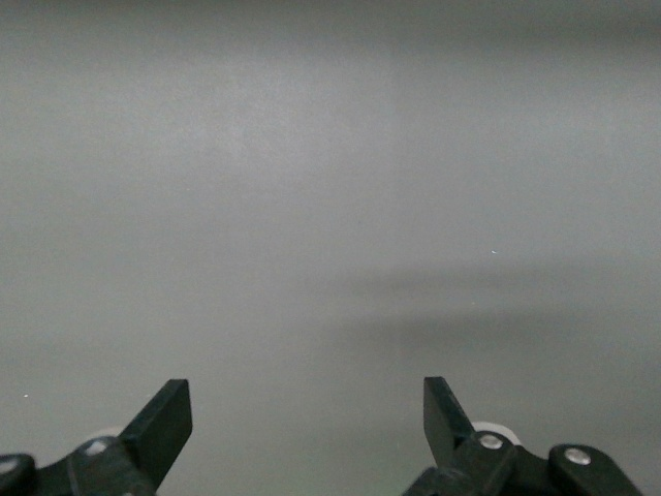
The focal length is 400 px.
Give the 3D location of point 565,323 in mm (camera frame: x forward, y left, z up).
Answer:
(577, -336, -104)

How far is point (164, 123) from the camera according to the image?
533 mm

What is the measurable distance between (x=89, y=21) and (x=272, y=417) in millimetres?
600

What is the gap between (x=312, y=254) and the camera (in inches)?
22.12

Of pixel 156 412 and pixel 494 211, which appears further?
pixel 494 211

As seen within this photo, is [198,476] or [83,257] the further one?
[198,476]

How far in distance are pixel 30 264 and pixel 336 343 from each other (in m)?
0.453

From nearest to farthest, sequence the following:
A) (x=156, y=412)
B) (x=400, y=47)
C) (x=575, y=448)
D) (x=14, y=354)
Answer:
(x=575, y=448)
(x=156, y=412)
(x=400, y=47)
(x=14, y=354)

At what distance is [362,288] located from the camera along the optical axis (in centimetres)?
57.0

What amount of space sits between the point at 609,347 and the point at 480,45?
466mm

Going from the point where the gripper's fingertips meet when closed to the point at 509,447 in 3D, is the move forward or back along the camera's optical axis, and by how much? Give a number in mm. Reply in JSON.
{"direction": "back", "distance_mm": 62}

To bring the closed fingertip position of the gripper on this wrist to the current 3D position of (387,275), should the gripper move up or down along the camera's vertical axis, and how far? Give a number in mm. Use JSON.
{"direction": "up", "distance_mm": 30}

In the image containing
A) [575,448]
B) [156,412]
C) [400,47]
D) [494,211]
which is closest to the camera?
[575,448]

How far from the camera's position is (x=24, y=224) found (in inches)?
21.95

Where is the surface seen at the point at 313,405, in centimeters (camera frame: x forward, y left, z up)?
(60.1, 3.0, -23.0)

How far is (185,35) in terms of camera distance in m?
0.515

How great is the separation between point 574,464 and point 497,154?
1.664 ft

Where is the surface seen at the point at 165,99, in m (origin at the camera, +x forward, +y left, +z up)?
(0.528, 0.223, 0.203)

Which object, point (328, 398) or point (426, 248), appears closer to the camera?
point (426, 248)

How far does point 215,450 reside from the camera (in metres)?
0.615

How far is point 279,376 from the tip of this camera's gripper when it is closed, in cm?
45.2

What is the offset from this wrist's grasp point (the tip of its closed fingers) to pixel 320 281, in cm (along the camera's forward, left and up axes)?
(40.4, 0.8, 2.1)

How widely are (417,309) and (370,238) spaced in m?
0.124

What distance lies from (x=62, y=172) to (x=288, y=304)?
36.0 cm

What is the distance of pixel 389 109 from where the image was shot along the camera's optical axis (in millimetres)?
529

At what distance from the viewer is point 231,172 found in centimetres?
54.3

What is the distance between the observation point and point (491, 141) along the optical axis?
0.535 meters
